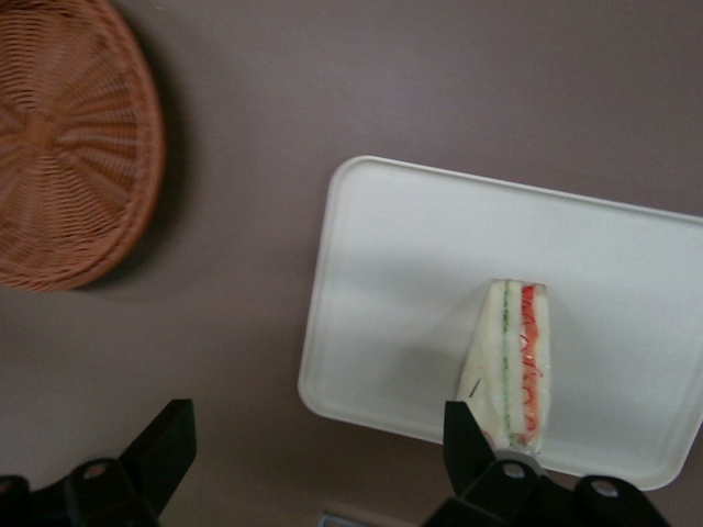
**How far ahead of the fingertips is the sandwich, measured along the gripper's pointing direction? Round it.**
about 18 centimetres

